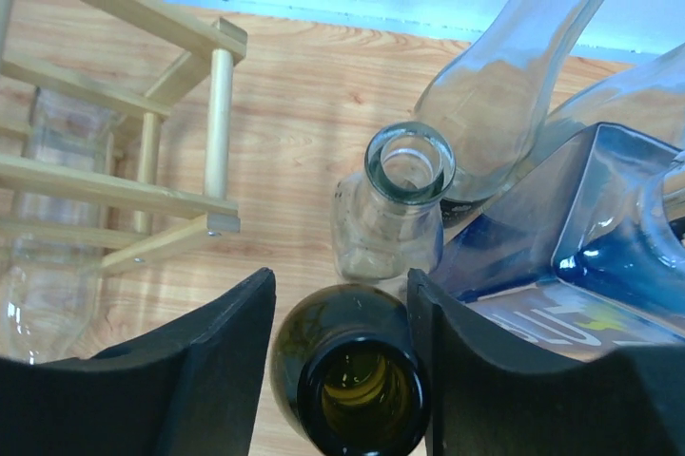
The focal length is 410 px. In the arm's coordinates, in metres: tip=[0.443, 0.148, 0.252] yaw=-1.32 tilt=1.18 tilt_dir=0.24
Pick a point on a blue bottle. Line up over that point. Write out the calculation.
Blue bottle: pixel (613, 247)
Spot straight below the gripper: (341, 327)
Gap right in the image ≈ 0.071 m
Gap up in the image ≈ 0.000 m
Image right, in the arm's axes = (cos(yaw), sin(yaw)) = (cos(-1.32), sin(-1.32)) = (0.248, -0.969)
Image up, in the arm's axes = (-sin(yaw), cos(yaw)) = (0.969, 0.248)
Move = gap right × image right + gap up × image up = 0.071 × (0.248, -0.969) + 0.000 × (0.969, 0.248) = (0.018, -0.069) m
New position = tip + move = (0.443, 0.148) + (0.018, -0.069) = (0.461, 0.079) m
Length of the move = √(0.018² + (-0.069)²) = 0.071 m
Lined up before moving (within 0.02 m)? 0.071 ≥ 0.02, so no
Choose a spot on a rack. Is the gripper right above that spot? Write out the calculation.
Rack: pixel (101, 180)
Spot straight below the gripper: (341, 327)
Gap right in the image ≈ -0.106 m
Gap up in the image ≈ 0.046 m
Image right, in the arm's axes = (cos(yaw), sin(yaw)) = (cos(-1.32), sin(-1.32)) = (0.248, -0.969)
Image up, in the arm's axes = (-sin(yaw), cos(yaw)) = (0.969, 0.248)
Move = gap right × image right + gap up × image up = -0.106 × (0.248, -0.969) + 0.046 × (0.969, 0.248) = (0.018, 0.114) m
New position = tip + move = (0.443, 0.148) + (0.018, 0.114) = (0.461, 0.262) m
Length of the move = √(0.018² + 0.114²) = 0.115 m
Lined up (within 0.02 m)? 0.115 ≥ 0.02, so no
